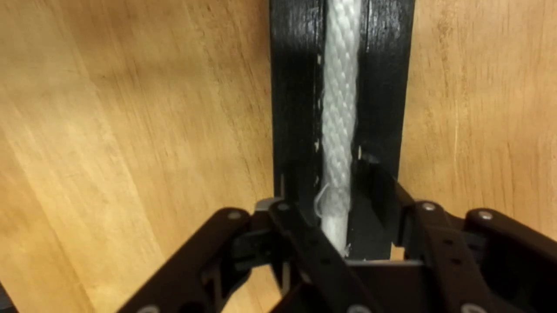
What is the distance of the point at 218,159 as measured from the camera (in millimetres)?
233

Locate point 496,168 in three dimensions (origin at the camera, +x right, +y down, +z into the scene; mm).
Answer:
(155, 7, 228)

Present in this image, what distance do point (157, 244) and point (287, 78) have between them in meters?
0.176

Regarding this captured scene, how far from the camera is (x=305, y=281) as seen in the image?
0.083 meters

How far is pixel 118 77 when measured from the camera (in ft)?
0.712

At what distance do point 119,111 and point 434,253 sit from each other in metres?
0.214

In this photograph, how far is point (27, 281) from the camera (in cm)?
26.8

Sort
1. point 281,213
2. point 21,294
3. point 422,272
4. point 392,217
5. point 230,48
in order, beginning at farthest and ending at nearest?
1. point 21,294
2. point 230,48
3. point 392,217
4. point 281,213
5. point 422,272

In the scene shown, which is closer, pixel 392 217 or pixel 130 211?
pixel 392 217

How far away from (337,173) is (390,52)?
0.066m

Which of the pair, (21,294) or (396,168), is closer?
(396,168)

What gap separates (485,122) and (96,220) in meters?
0.295

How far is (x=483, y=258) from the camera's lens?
0.380 feet

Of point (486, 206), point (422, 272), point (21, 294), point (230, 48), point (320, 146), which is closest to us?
point (422, 272)

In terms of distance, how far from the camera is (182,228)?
0.821 feet

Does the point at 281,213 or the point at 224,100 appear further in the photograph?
the point at 224,100

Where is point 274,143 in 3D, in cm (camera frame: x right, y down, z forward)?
(-0.3, -0.8, 17.4)

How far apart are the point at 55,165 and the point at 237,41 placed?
0.537 ft

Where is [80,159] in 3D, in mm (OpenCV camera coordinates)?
(-147, 1, 235)

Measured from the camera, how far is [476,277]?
0.080 metres

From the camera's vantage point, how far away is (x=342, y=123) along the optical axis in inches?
6.47

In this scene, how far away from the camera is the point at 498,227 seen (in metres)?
0.111

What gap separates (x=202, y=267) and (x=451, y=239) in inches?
2.95
